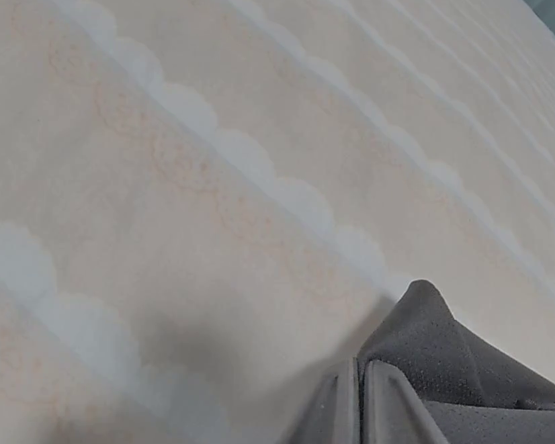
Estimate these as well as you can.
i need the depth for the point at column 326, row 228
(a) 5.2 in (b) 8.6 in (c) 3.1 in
(a)
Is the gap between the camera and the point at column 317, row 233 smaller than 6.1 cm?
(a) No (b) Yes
(a)
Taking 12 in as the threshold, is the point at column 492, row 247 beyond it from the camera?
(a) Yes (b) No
(b)
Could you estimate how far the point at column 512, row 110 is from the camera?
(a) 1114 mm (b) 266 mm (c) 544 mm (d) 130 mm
(b)
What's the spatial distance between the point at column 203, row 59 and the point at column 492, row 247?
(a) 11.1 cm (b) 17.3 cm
(b)
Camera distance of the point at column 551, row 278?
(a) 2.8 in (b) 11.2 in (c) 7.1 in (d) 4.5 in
(c)
